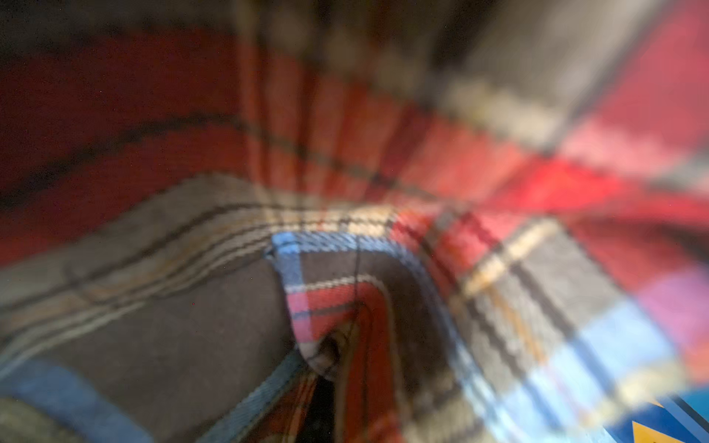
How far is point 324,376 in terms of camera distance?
0.089 m
